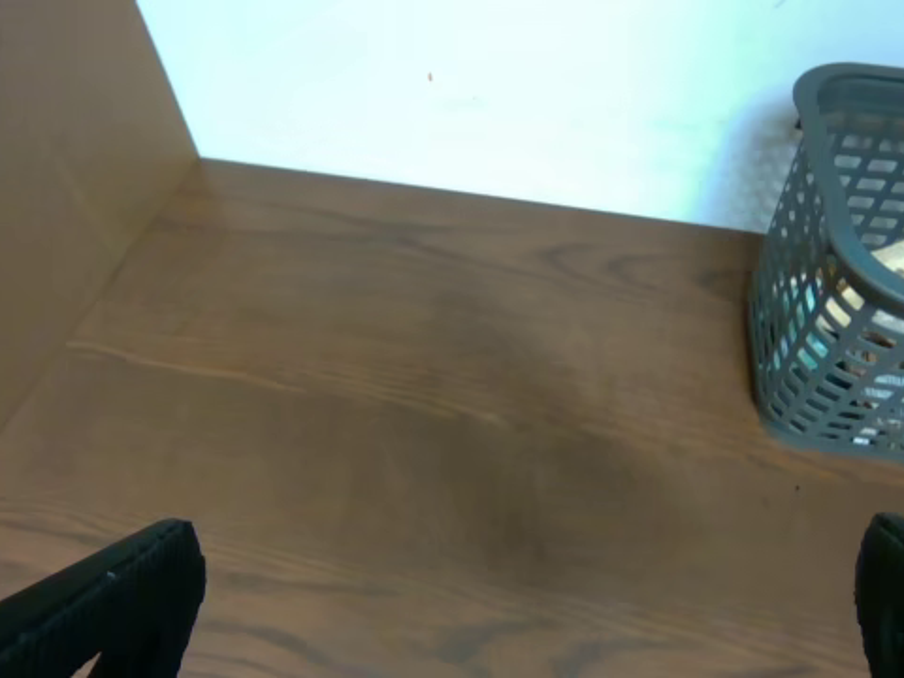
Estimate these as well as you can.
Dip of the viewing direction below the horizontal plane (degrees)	53°
